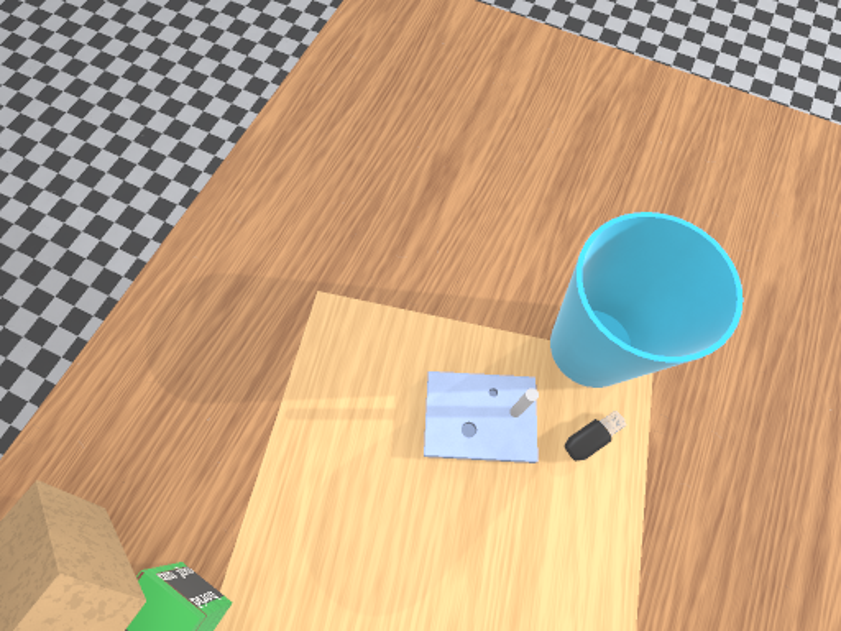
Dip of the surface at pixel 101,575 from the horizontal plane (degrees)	90
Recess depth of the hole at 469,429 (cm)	0.8
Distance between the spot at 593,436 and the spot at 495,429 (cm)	6.6
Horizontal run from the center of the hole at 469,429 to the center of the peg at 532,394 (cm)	3.4
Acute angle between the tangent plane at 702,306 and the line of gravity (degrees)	7
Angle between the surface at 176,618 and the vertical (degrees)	90
